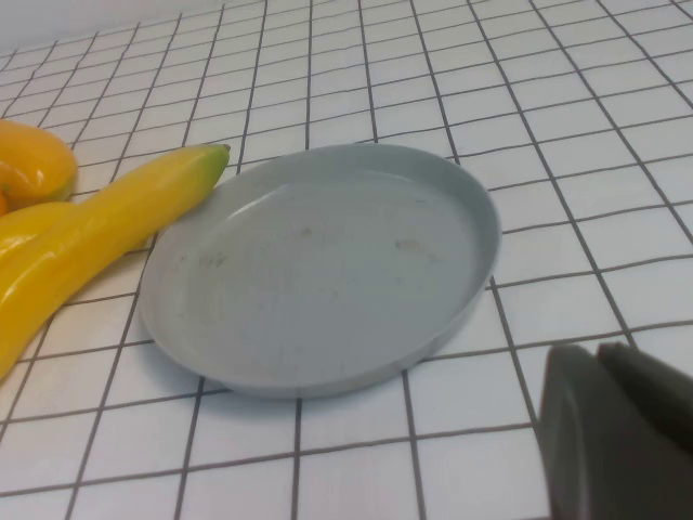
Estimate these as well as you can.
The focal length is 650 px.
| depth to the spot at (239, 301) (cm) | 33.4 |
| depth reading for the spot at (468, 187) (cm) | 34.8 |
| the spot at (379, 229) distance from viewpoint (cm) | 35.7 |
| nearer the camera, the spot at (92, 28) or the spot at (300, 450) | spot at (300, 450) |
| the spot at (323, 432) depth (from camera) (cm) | 26.8 |
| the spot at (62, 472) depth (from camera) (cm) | 27.8 |
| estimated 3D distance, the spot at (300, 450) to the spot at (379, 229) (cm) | 13.8 |
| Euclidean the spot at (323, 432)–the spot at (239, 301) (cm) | 9.4 |
